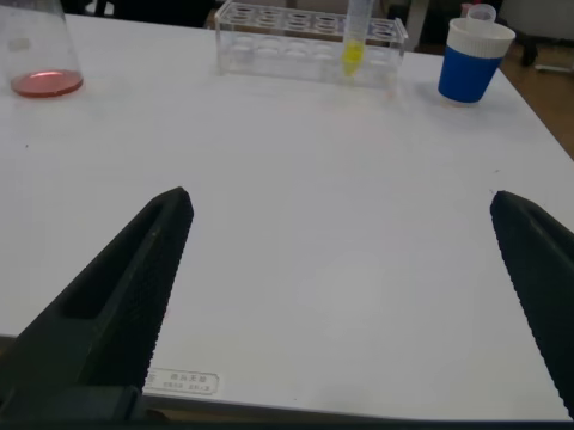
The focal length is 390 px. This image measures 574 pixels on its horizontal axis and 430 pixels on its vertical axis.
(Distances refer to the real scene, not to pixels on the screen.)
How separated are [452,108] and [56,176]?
45.1 centimetres

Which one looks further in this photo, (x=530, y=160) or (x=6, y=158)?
(x=530, y=160)

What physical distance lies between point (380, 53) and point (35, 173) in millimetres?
478

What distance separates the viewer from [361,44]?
488mm

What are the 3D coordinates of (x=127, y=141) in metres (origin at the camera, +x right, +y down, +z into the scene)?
(-0.158, -0.073, 0.397)

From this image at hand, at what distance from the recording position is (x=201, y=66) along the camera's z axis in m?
0.541

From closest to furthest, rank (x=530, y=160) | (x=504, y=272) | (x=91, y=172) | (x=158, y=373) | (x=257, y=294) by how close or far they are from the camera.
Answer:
1. (x=158, y=373)
2. (x=257, y=294)
3. (x=504, y=272)
4. (x=91, y=172)
5. (x=530, y=160)

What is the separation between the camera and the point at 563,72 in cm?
259.1

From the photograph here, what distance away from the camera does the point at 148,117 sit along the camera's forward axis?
1.421 ft

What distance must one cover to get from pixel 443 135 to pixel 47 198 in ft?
1.311

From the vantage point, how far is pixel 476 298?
0.272m

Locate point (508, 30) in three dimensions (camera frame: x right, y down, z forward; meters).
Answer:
(0.271, -0.226, 0.455)

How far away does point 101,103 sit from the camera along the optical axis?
17.79 inches

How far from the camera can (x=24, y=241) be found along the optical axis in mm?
294

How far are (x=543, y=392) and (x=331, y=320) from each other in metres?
0.135

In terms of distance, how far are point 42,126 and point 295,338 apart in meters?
0.348

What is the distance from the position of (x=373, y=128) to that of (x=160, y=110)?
0.792 feet

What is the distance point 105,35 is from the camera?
60.9 cm

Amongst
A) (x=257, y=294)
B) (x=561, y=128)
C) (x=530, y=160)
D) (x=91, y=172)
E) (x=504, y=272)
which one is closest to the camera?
(x=257, y=294)

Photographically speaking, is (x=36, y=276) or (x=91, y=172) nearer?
(x=36, y=276)

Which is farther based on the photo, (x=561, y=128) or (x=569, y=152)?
(x=561, y=128)

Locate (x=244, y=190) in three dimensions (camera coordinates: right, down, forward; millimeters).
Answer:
(-37, -22, 349)

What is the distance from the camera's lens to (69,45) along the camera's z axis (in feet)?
1.461
